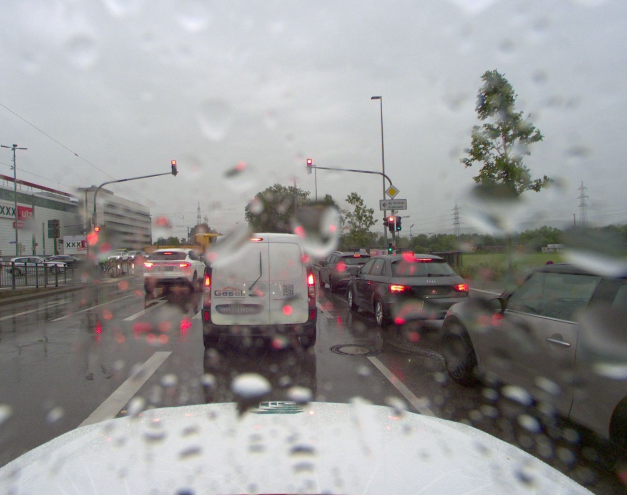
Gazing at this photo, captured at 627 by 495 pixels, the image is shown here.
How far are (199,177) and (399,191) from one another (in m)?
19.2

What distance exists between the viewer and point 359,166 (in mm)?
23776

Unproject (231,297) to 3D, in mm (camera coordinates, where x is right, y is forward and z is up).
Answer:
(-1218, 5778, -715)

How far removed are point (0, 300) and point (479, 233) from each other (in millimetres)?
21812

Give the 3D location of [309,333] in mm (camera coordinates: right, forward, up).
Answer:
(-87, 5920, -1234)

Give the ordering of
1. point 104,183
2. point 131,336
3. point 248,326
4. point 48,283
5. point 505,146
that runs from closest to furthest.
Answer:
1. point 248,326
2. point 131,336
3. point 48,283
4. point 505,146
5. point 104,183

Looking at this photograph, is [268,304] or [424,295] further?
[424,295]

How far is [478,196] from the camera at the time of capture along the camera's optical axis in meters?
18.7

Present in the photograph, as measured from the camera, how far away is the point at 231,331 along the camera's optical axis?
18.6ft

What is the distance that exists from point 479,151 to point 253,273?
14.6m

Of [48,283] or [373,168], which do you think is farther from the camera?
[373,168]

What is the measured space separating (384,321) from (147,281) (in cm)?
941

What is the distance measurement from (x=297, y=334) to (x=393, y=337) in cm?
238

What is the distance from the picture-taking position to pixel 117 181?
22.0 m

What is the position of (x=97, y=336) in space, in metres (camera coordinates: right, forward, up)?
(-12.23, 21.47, -4.95)

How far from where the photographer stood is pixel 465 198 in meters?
22.9

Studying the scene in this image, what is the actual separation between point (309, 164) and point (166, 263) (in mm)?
11758

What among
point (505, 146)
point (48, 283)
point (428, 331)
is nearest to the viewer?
point (428, 331)

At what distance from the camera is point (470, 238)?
23.1 metres

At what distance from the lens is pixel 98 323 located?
21.5 meters

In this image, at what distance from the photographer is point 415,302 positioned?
7.55 metres

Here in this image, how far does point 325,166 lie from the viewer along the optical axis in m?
23.8

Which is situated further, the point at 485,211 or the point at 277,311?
the point at 485,211
